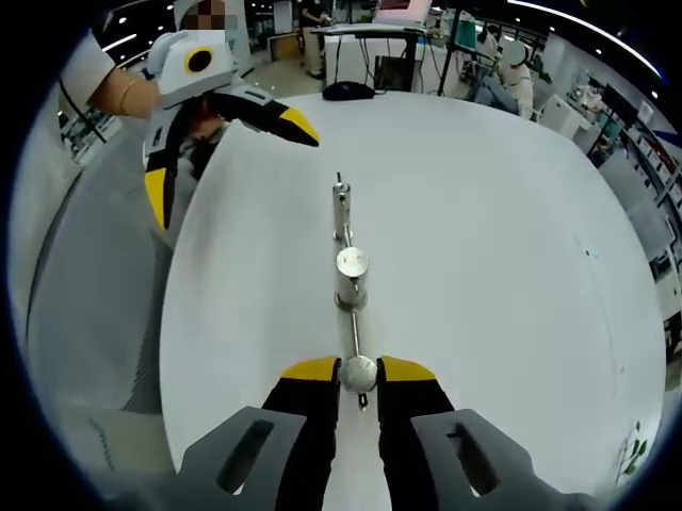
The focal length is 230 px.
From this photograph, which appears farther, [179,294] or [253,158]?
[253,158]

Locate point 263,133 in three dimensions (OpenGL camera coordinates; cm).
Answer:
(-15.0, 21.3, -31.9)

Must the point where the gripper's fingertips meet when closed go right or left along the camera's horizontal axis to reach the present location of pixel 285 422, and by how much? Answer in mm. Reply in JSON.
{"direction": "left", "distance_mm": 24}

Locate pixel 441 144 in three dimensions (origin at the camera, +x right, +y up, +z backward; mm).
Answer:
(142, 183, -307)

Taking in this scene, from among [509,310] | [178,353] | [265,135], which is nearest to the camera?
[178,353]

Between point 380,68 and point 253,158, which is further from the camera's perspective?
point 380,68

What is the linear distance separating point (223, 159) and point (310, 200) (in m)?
0.19

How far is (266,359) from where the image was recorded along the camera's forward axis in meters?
0.16

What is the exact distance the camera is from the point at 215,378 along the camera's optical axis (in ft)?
0.48

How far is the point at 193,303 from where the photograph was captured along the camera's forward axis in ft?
0.58

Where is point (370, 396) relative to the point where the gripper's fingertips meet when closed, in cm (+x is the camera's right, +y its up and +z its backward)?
(0.9, -4.1, -2.1)

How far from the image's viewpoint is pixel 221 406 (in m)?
0.14

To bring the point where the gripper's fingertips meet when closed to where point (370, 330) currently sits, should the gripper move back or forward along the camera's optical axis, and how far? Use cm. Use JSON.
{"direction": "forward", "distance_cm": 4.7}

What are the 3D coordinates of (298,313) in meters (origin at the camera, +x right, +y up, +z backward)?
(-0.044, -0.044, -0.179)

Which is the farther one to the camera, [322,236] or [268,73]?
[268,73]

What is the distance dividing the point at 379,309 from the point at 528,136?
0.59 m

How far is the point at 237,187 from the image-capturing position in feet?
0.83

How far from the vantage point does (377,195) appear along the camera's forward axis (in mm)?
243

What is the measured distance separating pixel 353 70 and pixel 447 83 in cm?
84.4

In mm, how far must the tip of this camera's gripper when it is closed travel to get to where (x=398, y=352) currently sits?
51

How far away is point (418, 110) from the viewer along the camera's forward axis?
1.222ft

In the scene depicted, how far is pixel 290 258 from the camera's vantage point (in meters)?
0.20

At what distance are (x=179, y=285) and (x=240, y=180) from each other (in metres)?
0.15

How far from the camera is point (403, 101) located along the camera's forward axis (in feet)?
1.28

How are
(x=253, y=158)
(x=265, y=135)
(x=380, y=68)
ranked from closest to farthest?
(x=253, y=158) → (x=265, y=135) → (x=380, y=68)

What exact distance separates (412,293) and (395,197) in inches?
4.41

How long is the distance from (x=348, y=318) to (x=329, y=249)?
0.07 m
